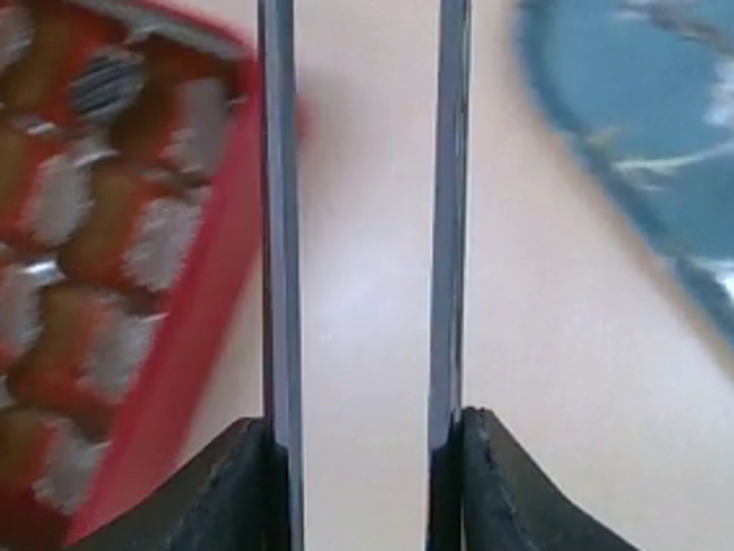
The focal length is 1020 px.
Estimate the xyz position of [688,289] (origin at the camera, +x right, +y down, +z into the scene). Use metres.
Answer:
(0.100, 0.004, 0.313)

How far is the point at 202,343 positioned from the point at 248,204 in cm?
4.8

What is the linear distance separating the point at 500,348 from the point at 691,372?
6.3 centimetres

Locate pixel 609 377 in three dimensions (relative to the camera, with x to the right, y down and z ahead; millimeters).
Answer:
(80, 34, 333)

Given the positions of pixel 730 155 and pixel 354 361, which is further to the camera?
pixel 354 361

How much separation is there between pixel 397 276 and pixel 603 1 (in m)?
0.115

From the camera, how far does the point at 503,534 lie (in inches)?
3.85

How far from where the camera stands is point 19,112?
34.1 centimetres

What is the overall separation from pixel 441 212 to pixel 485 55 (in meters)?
0.057

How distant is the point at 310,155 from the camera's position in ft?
1.181

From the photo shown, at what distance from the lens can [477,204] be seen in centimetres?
34.7

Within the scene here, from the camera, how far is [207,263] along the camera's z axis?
0.311 metres

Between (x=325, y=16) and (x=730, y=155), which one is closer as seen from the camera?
(x=730, y=155)

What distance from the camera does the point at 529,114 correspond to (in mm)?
346

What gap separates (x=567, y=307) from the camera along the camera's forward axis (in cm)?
33.8

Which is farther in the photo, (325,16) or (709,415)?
(325,16)

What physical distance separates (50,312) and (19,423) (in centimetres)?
3.8

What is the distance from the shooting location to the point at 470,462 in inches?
4.83

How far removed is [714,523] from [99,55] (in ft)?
0.821

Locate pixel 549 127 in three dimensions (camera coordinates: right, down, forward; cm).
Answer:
(5.9, -4.7, 32.6)

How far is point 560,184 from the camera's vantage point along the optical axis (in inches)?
13.46
